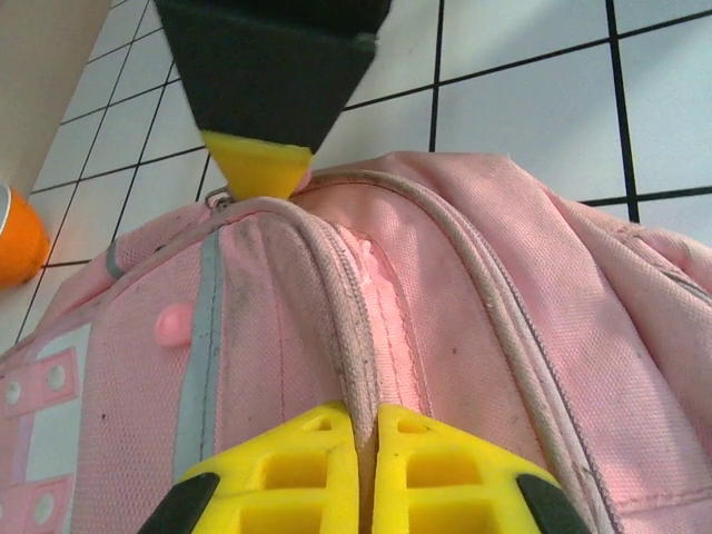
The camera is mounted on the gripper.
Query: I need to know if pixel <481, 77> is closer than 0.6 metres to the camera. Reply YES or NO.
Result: YES
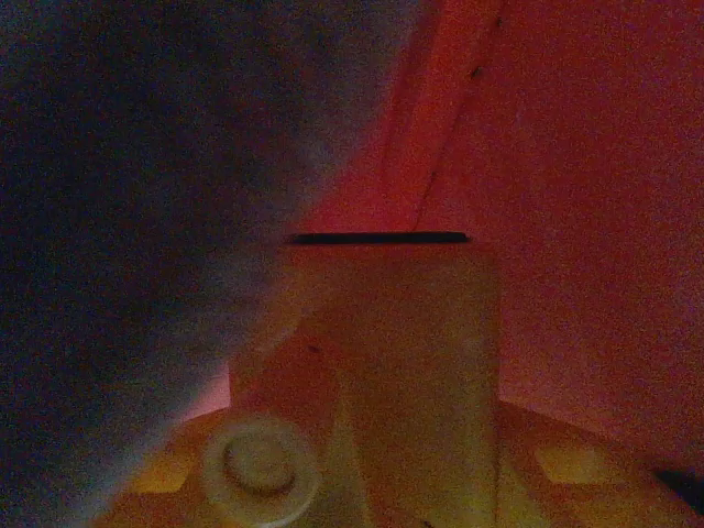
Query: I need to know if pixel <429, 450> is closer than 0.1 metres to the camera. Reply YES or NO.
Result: YES
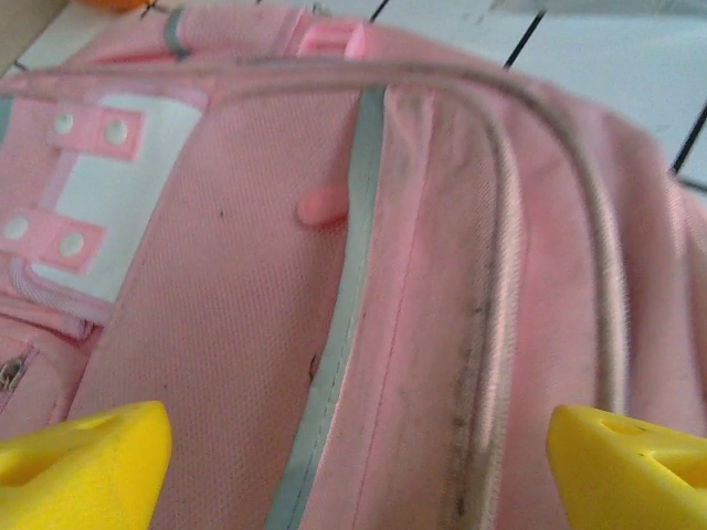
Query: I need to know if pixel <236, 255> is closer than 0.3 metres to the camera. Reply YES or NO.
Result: YES
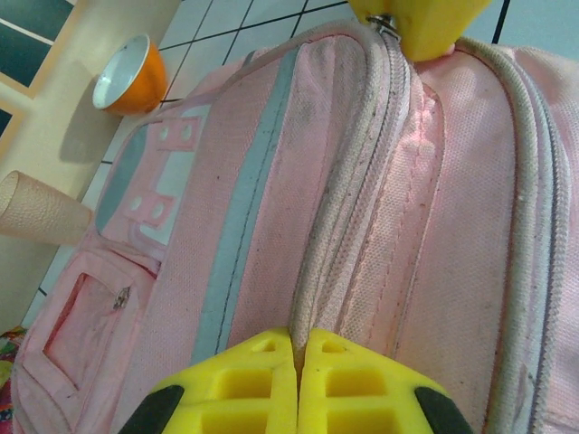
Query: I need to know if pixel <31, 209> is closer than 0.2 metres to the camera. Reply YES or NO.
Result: NO
